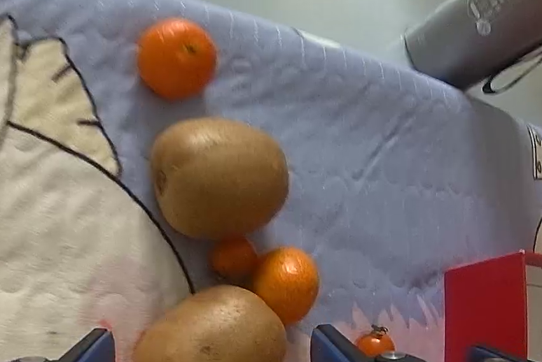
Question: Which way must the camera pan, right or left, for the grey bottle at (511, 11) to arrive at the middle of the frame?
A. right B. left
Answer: A

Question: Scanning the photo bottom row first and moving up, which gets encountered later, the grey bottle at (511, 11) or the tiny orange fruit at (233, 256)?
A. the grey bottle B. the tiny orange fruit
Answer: A

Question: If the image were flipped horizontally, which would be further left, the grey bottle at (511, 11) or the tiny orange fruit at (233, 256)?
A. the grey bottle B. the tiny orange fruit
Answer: A

